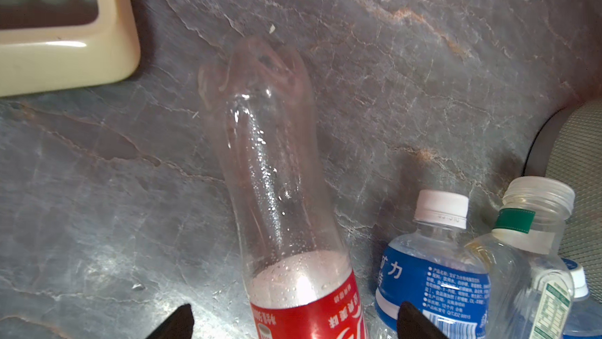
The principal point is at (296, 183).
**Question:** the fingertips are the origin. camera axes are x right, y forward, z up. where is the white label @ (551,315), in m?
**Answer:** (0.174, 0.061, -0.031)

